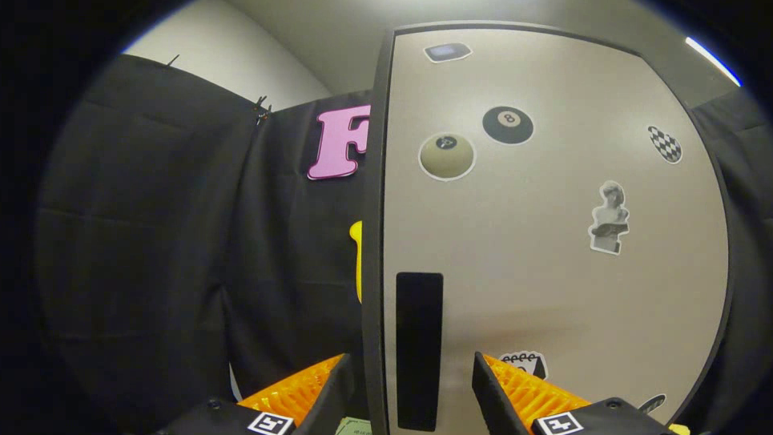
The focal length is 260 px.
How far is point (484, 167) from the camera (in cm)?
17.7
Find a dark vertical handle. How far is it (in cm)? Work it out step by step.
Location: (420, 285)
Endpoints: (395, 351), (440, 352)
Span in the image = √((440 - 395)² + (352 - 351)²) = 45 px
Real span ≈ 3.2 cm
Distance from the camera = focal length · real span / span in the image = 260 · 3.2 / 45 = 18.5 cm
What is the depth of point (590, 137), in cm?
15.5
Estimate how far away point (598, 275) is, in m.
0.152
